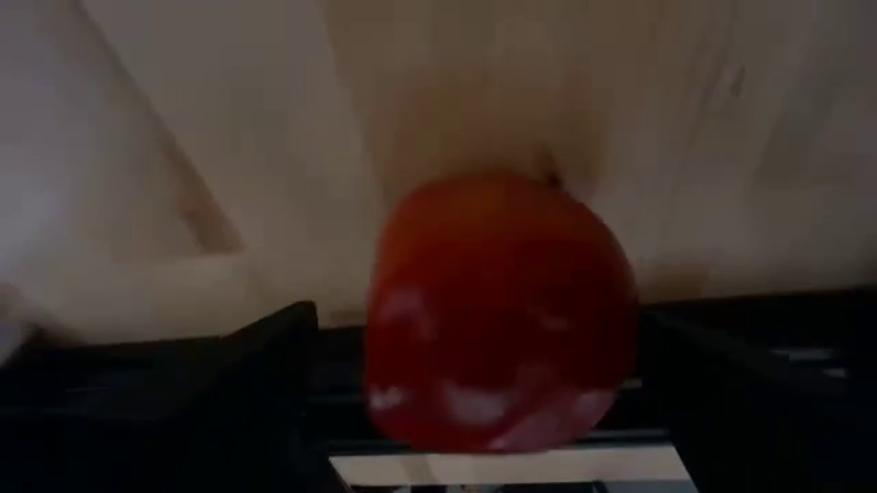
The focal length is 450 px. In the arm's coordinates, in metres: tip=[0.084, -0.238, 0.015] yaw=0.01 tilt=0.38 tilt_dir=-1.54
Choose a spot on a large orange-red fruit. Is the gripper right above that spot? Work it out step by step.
Large orange-red fruit: pixel (500, 333)
Where the gripper would land: (482, 328)
Gap right in the image: about 0.001 m
Gap up in the image: about 0.018 m
Image right, in the arm's axes = (cos(yaw), sin(yaw)) = (cos(0.01), sin(0.01)) = (1.000, 0.010)
Image up, in the arm's axes = (-sin(yaw), cos(yaw)) = (-0.010, 1.000)
Move = gap right * image right + gap up * image up = 0.001 * (1.000, 0.010) + 0.018 * (-0.010, 1.000) = (0.001, 0.018) m
Goal = tip + move = (0.084, -0.238) + (0.001, 0.018) = (0.085, -0.220) m
Distance to move = sqrt(0.001^2 + 0.018^2) = 0.018 m
Lined up (within 0.02 m)? 0.018 < 0.02, so yes
